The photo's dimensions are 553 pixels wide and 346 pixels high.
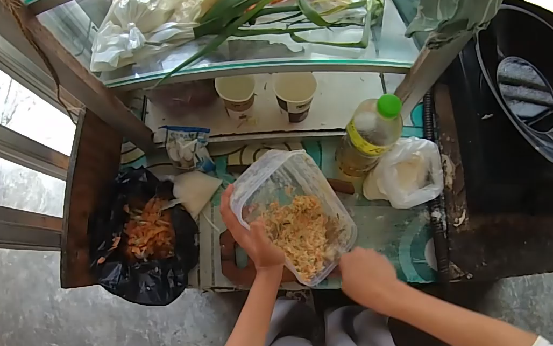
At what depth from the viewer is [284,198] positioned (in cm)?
54.6

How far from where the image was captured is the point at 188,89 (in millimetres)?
556

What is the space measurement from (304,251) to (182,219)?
0.227m

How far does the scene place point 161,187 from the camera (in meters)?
0.578

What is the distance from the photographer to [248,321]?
0.405m

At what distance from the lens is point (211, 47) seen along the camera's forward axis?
435 mm

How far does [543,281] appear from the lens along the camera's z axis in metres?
1.417

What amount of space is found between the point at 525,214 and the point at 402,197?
1.270 feet

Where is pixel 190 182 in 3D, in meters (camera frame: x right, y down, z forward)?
(-0.159, 0.016, 0.602)

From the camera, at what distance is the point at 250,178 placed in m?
0.458

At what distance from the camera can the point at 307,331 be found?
1.160 meters

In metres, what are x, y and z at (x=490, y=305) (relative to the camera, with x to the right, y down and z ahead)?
(1.122, 0.659, 1.366)

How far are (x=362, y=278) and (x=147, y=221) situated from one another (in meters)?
0.387

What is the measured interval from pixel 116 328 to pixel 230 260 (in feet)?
3.860

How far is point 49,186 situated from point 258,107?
5.031 feet

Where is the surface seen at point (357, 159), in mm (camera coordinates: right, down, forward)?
(150, -27, 610)

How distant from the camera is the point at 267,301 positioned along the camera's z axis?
1.402ft
